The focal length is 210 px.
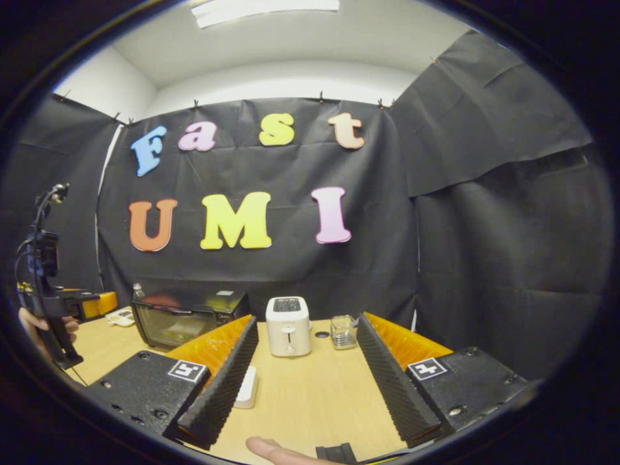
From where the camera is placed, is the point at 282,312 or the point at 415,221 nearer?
the point at 282,312

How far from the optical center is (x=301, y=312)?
0.603 meters

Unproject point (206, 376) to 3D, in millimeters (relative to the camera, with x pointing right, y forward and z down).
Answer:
(-44, 61, 71)

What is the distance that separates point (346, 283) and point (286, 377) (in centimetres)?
64.4

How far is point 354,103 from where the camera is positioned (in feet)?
3.752

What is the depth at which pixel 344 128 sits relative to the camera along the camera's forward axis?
43.52 inches

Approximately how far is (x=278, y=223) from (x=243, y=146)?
54.7 centimetres

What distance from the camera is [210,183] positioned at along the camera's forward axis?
0.985m

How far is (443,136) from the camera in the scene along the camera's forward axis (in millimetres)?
717

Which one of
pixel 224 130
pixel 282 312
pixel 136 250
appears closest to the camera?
pixel 282 312

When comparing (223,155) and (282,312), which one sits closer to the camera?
(282,312)

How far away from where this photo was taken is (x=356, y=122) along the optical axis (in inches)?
43.79

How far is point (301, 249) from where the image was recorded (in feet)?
3.316

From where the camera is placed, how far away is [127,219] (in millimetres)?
813

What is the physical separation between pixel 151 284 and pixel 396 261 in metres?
1.273

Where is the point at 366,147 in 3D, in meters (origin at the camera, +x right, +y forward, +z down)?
(0.331, 1.072, -0.554)

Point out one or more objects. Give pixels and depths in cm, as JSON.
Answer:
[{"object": "white two-slot toaster", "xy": [288, 326], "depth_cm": 55.2}]

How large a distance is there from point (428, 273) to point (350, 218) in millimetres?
509
